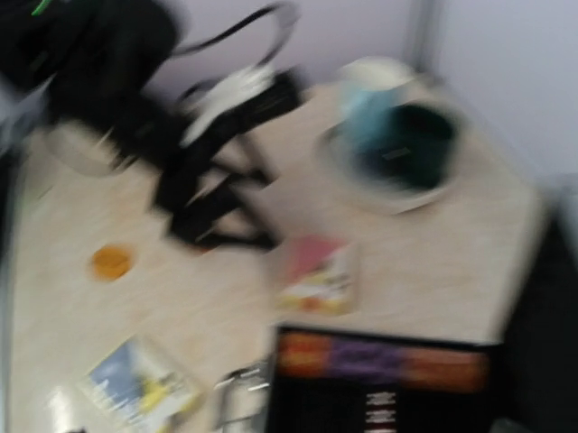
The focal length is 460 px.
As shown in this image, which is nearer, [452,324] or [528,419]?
[528,419]

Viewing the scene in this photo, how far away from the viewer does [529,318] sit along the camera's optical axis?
0.334 m

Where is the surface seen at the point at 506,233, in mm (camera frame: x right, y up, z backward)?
(281, -21, -551)

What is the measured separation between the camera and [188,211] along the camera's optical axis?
1.095 feet

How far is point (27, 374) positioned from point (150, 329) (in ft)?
0.419

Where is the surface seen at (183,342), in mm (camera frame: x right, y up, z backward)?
(-97, -121, -430)

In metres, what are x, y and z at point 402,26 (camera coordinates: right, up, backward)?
(0.225, 0.363, -0.826)

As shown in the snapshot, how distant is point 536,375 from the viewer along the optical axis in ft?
1.027

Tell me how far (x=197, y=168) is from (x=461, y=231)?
1.187ft

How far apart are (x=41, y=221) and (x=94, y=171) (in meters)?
0.105

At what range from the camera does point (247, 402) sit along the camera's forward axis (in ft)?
1.276

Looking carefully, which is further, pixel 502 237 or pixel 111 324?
pixel 502 237

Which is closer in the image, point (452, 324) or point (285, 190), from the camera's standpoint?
point (452, 324)

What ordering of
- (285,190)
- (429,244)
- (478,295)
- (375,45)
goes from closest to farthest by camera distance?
(478,295) < (429,244) < (285,190) < (375,45)

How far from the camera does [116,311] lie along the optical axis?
1.476 ft

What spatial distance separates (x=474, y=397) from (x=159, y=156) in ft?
1.088

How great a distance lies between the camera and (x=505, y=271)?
1.660 feet

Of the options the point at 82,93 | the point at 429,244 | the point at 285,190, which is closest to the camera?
the point at 82,93

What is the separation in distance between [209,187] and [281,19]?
0.341m

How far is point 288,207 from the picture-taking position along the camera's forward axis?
0.568 m

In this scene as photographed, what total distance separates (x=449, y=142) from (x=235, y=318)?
0.324 meters

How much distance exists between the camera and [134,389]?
39.0 cm

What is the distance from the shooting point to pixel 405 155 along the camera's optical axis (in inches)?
21.62
